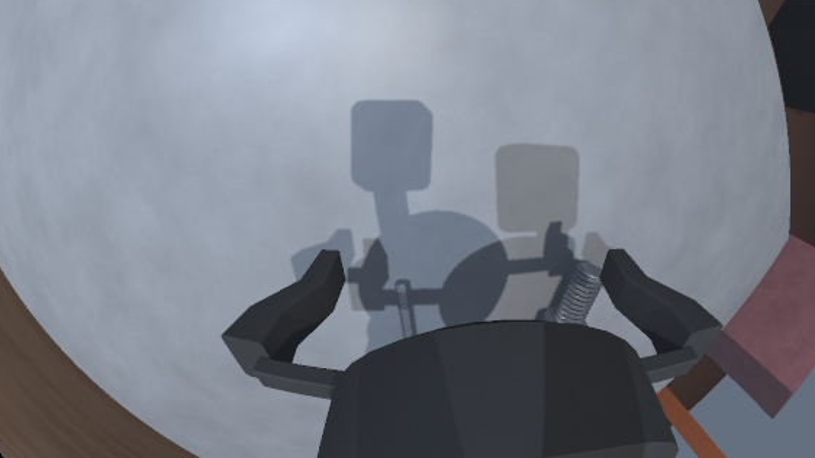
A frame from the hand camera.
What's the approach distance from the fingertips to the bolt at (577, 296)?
3.3 cm
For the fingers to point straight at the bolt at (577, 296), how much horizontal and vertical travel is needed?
right: 6.3 cm, down: 5.1 cm
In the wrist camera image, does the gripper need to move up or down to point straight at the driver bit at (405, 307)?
down
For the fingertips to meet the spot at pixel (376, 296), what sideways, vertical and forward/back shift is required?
left: 5.1 cm, down: 4.6 cm, forward: 3.2 cm
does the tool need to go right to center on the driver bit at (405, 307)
no
